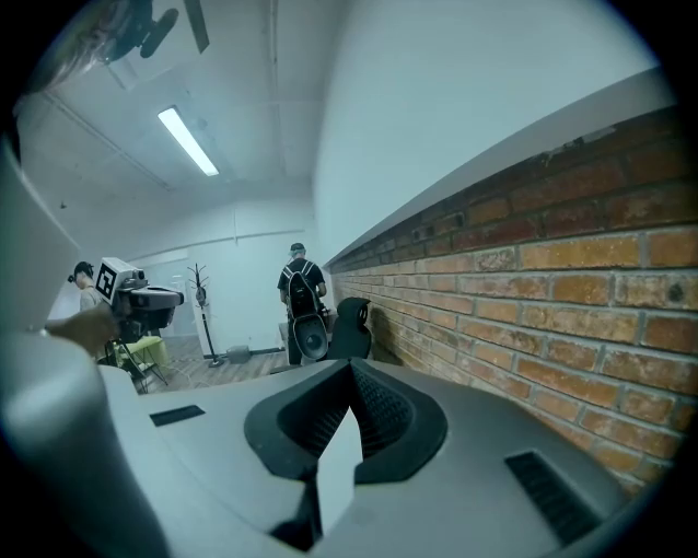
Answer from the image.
Operator: how far is the spot at [455, 339] from the spot at [281, 210] in real life
Robot: 119.9 inches
Operator: Is the distance from the camera to the spot at [256, 356] smaller than the distance from the camera to the spot at [455, 339]? Reply YES or NO.
Robot: NO
Operator: please estimate depth for the spot at [444, 209]
Robot: 16.8 inches
Operator: How far off is the spot at [281, 210] from whoever took this picture?
Robot: 105.8 inches
Operator: From the camera's point of view, is the spot at [403, 153] or the spot at [455, 327] farther away?
Robot: the spot at [455, 327]
Operator: Quick check: how far is the spot at [444, 209] from the spot at [455, 327]?
Robot: 13.9 inches
Operator: Is the spot at [202, 256] less than 200 inches out from the lens? Reply YES or NO.
Robot: YES
Operator: For the log: distance between the spot at [202, 256] and the spot at [403, 153]?
Robot: 133.8 inches
